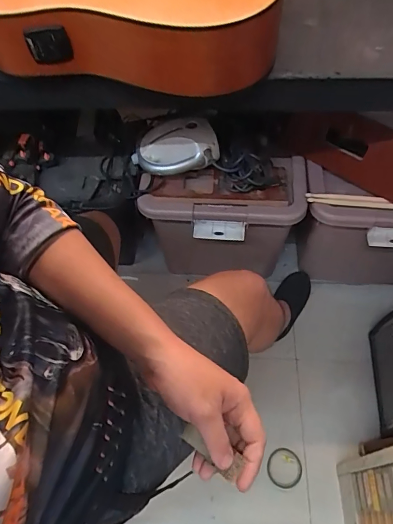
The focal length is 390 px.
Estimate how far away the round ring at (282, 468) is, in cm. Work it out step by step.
Endpoints: (284, 447), (284, 489)
Real size ~ 10.8 cm
Size in the image = 489 - 447 = 42 px
Depth = focal length * real size / size in the image = 390 * 10.8 / 42 = 100.3 cm
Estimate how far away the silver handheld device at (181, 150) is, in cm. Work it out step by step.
Endpoints: (131, 157), (217, 139)
Real size ~ 22.1 cm
Size in the image = sqrt((217 - 131)**2 + (157 - 139)**2) = 88 px
Depth = focal length * real size / size in the image = 390 * 22.1 / 88 = 97.9 cm
